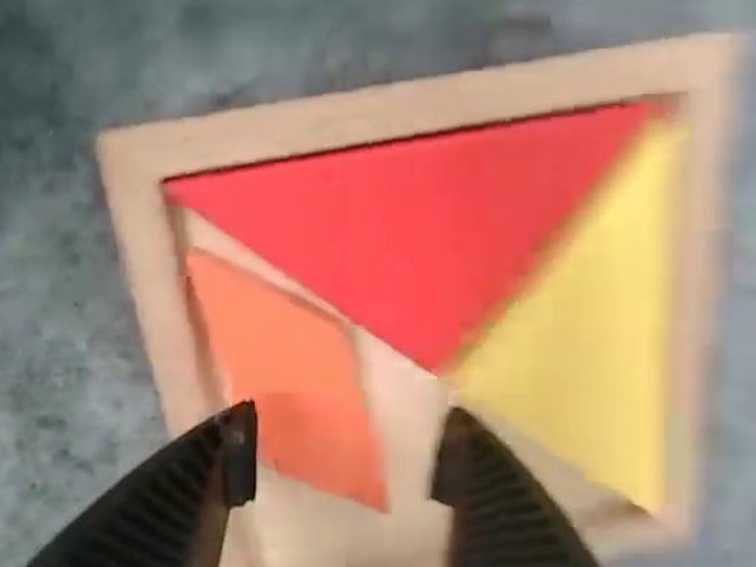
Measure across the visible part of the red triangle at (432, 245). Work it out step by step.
Real size ≈ 4.7 cm
Opposite edges: (414, 136), (452, 355)
Apparent size = √((452 − 414)² + (355 − 136)²) = 222 px
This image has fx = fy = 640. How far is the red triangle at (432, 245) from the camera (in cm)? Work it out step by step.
Depth = focal length × real size ÷ apparent size = 640 × 4.7 ÷ 222 = 13.5 cm
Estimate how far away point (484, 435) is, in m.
0.119
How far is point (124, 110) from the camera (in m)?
0.119
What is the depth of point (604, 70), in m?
0.120
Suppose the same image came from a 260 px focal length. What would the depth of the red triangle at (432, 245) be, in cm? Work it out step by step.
Depth = focal length × real size ÷ apparent size = 260 × 4.7 ÷ 222 = 5.5 cm
